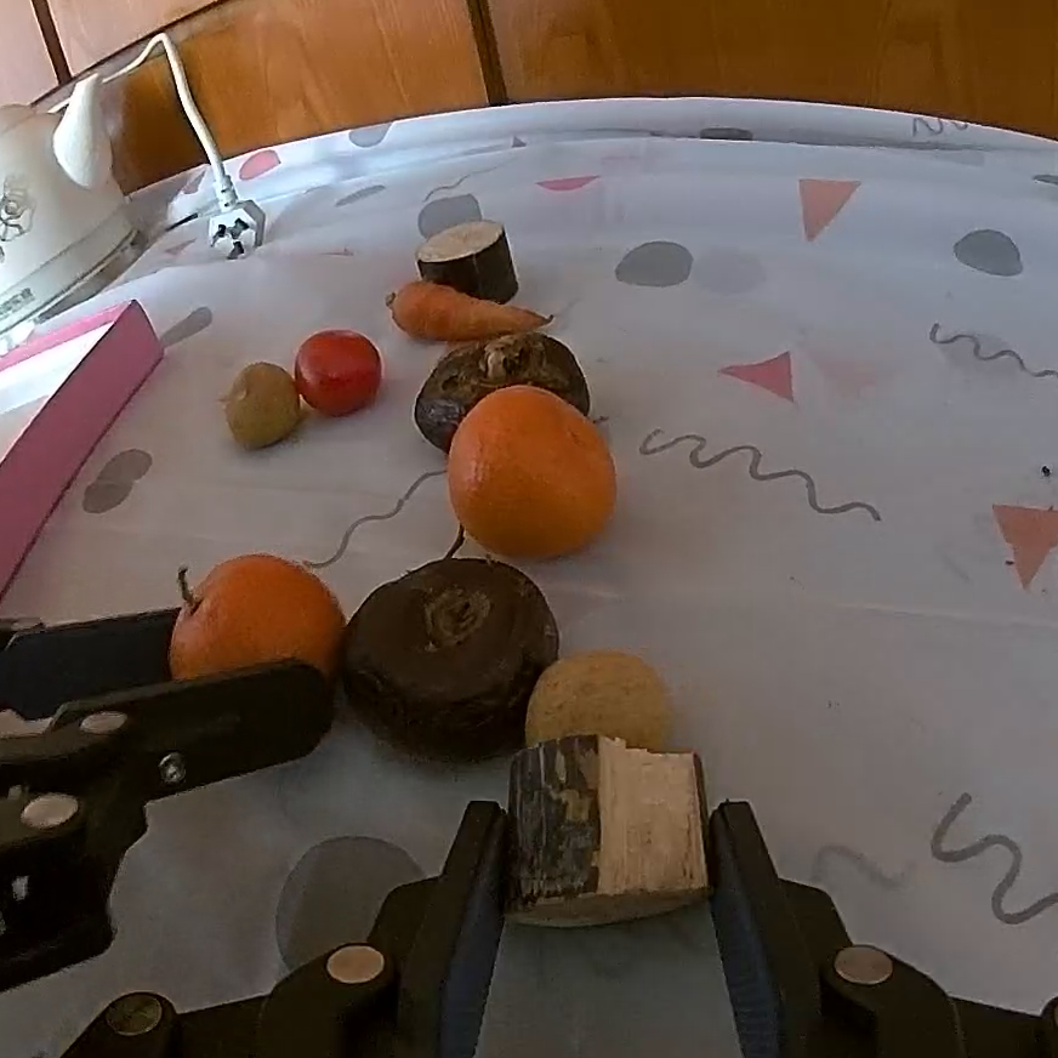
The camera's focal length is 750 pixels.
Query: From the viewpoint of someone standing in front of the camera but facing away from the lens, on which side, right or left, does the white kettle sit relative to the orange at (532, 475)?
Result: left
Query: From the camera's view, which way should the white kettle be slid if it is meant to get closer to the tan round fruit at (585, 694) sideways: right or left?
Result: right
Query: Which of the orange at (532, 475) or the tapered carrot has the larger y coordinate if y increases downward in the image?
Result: the orange
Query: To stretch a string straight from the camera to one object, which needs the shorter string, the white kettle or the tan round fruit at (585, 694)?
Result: the tan round fruit
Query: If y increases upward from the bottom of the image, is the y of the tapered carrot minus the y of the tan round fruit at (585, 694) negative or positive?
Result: positive
